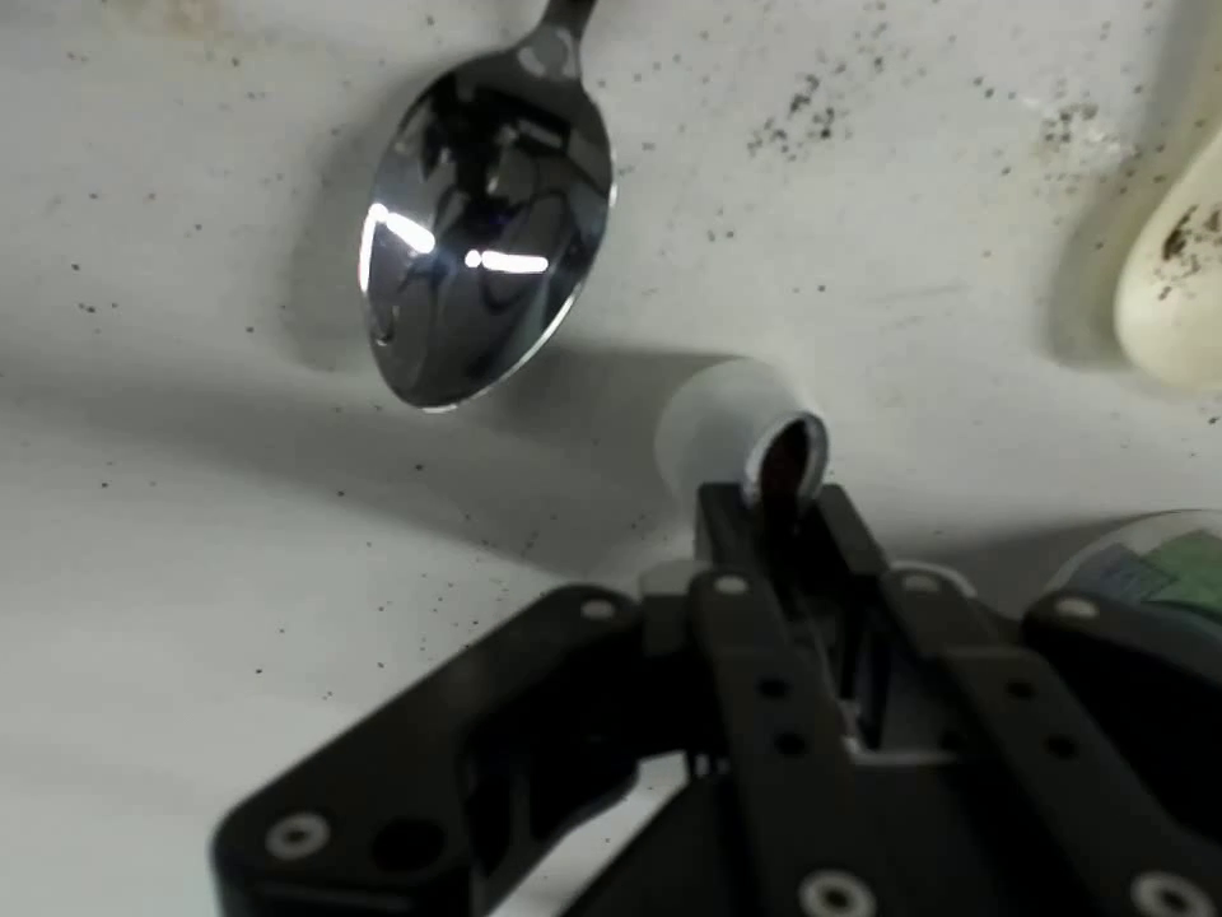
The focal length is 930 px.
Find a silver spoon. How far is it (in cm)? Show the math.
Pixel: (491, 227)
Edge pixels: (377, 170), (605, 231)
Size in pixels = sqrt((605 - 377)^2 + (231 - 170)^2) = 236 px
Actual size: about 4.0 cm
Depth = focal length * actual size / size in pixels = 930 * 4.0 / 236 = 15.8 cm
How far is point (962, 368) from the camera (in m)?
0.20
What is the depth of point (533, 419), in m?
0.21
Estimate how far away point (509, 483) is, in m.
0.22
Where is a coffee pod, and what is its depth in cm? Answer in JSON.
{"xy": [709, 431], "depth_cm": 17.9}
